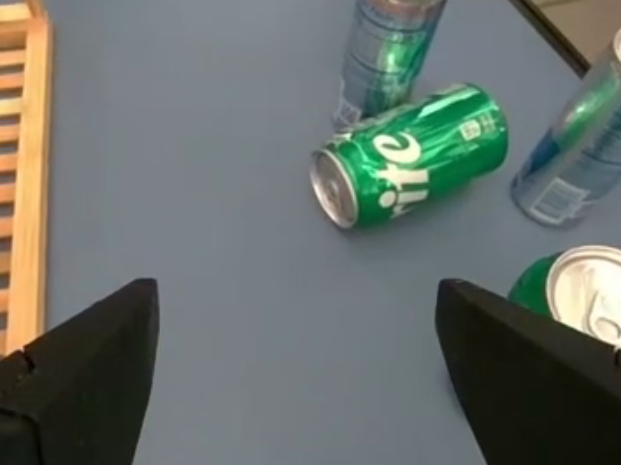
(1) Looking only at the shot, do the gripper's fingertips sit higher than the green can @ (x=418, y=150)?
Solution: no
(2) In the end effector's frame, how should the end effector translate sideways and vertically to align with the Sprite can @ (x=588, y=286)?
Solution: right: 13.1 cm / down: 5.6 cm
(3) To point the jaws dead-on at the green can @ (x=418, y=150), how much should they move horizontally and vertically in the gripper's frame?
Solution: right: 9.5 cm / down: 3.2 cm
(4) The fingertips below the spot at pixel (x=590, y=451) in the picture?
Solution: no
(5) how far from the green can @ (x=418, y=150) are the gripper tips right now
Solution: 26.3 cm
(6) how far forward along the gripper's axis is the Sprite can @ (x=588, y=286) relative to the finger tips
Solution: 11.2 cm
